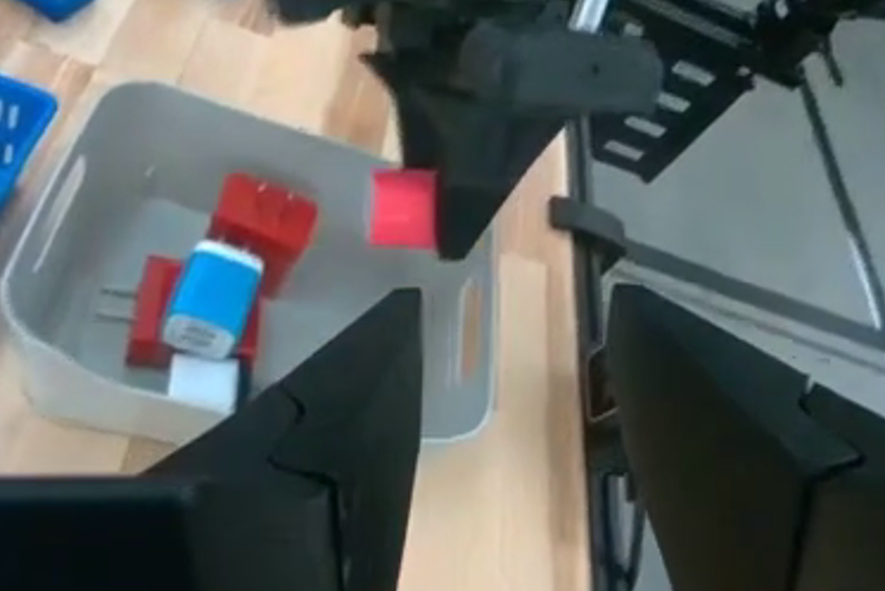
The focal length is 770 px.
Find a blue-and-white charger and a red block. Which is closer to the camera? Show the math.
Blue-and-white charger: pixel (207, 302), depth ~ 32.2 cm
Red block: pixel (257, 217), depth ~ 36.2 cm
Comparison: 32.2 < 36.2
Closer to the camera: blue-and-white charger
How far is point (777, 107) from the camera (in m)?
2.649
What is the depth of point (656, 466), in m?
0.088
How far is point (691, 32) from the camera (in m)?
0.764
